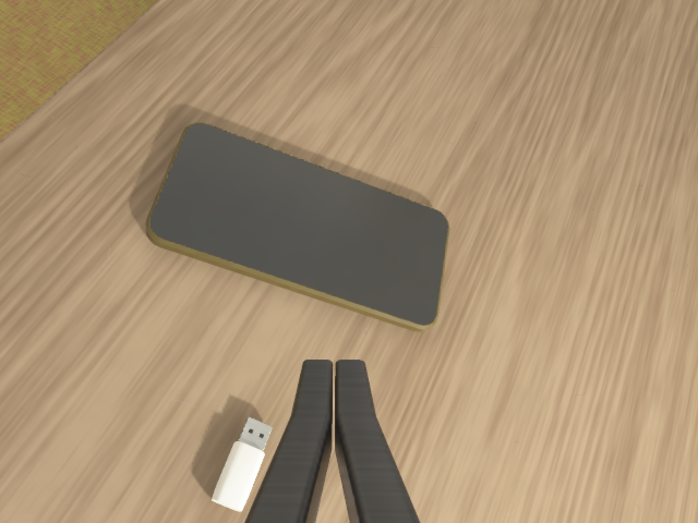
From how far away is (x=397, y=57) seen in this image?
0.41m

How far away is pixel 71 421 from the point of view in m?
0.26

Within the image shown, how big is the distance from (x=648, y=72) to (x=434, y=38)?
196mm

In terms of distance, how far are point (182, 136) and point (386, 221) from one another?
12.0 centimetres

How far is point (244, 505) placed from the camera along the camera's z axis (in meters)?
0.27

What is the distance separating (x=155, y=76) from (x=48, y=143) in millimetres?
72

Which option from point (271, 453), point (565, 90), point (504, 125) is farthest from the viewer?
point (565, 90)

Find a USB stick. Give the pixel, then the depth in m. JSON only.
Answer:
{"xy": [242, 465], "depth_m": 0.265}

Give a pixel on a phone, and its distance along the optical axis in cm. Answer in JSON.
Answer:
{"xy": [300, 228], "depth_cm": 32.4}

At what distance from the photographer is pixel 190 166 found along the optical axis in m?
0.32

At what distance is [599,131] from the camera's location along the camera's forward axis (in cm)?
45.3

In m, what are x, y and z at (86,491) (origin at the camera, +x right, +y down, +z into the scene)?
(-0.108, 0.095, 0.249)

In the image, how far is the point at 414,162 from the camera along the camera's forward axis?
38.1 cm

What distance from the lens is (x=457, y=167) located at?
1.284 ft

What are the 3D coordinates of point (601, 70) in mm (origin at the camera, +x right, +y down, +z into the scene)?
(197, -150, 484)

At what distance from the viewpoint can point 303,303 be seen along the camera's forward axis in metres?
0.32

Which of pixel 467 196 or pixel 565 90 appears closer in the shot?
pixel 467 196

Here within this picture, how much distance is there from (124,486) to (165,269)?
101 mm
